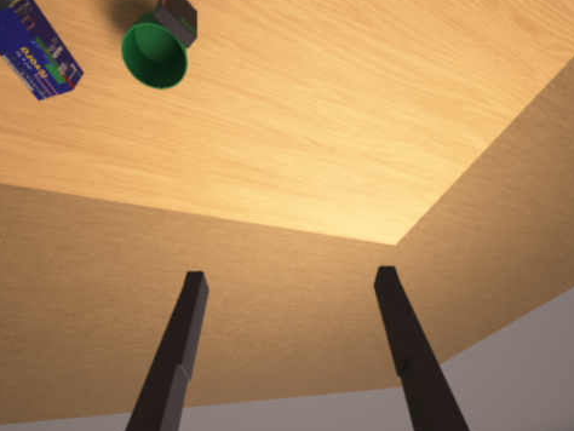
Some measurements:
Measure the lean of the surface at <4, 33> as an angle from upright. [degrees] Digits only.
90
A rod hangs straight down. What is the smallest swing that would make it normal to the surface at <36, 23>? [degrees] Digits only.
90
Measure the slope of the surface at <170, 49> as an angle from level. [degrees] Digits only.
0
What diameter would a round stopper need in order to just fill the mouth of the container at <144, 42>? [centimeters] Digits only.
5.6
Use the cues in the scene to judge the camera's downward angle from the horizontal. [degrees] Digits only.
44
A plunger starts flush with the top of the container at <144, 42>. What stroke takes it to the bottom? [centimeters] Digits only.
5.5
